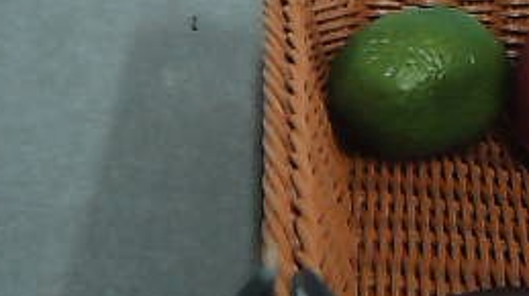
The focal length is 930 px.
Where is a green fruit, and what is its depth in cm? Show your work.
Position in the image: (417, 78)
Opposite edges: (329, 81), (505, 81)
Size in the image = 505 - 329 = 176 px
Physical size: about 6.9 cm
Distance = focal length * physical size / size in the image = 930 * 6.9 / 176 = 36.5 cm
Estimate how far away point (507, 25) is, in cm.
41.4
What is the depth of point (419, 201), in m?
0.352
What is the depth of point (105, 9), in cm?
48.0
